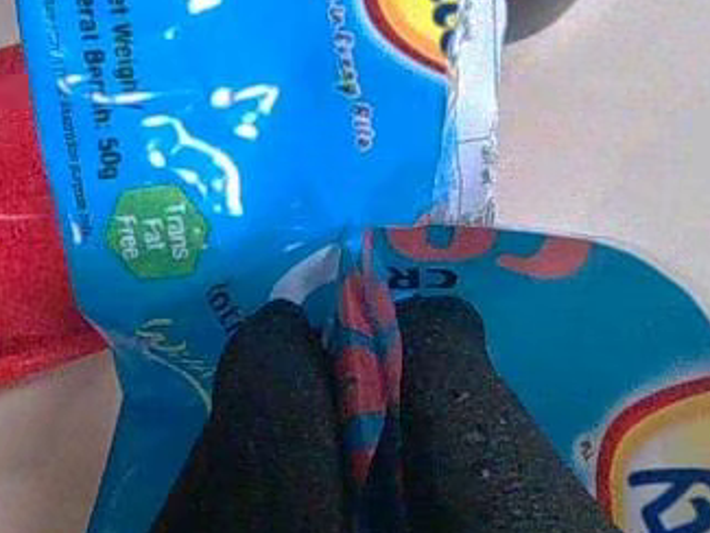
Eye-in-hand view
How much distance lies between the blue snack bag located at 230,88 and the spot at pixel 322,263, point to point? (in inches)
The Euclidean distance from the blue snack bag located at 230,88 to the spot at pixel 322,263 measures 1 in.
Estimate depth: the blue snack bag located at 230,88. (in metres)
From the lens, the blue snack bag located at 230,88 is about 0.11 m away.
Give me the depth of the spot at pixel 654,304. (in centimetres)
In this image, the depth of the spot at pixel 654,304 is roughly 10 cm.
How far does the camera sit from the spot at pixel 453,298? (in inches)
Seen from the camera, the spot at pixel 453,298 lies at a depth of 4 in.
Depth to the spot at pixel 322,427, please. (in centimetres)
From the viewpoint of this photo, the spot at pixel 322,427 is 7 cm away.
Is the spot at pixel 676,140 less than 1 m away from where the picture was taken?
Yes.
